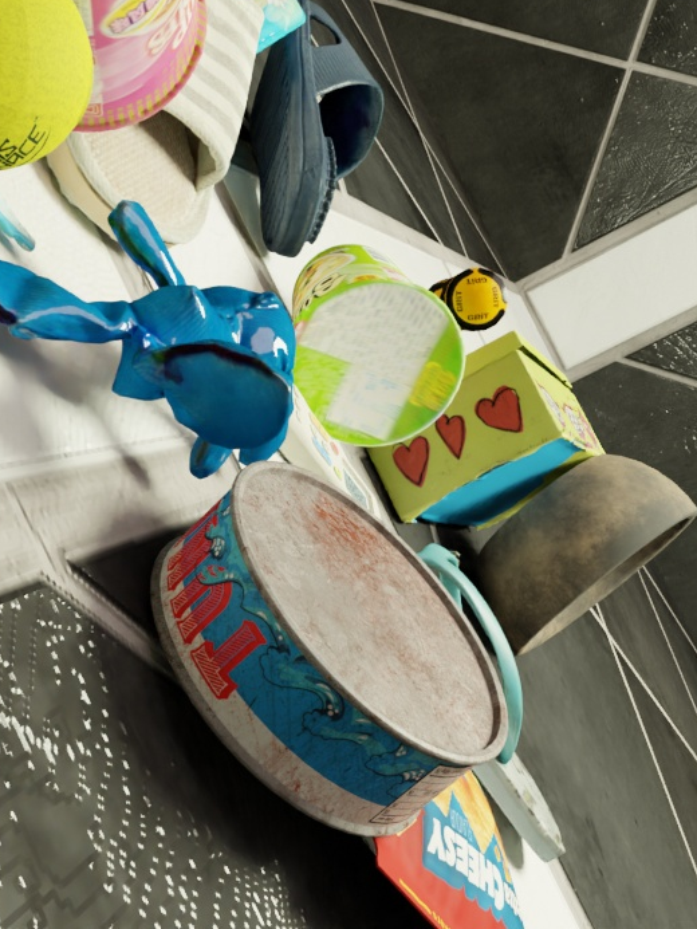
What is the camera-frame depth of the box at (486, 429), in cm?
84.3
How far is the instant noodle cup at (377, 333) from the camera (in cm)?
70.7
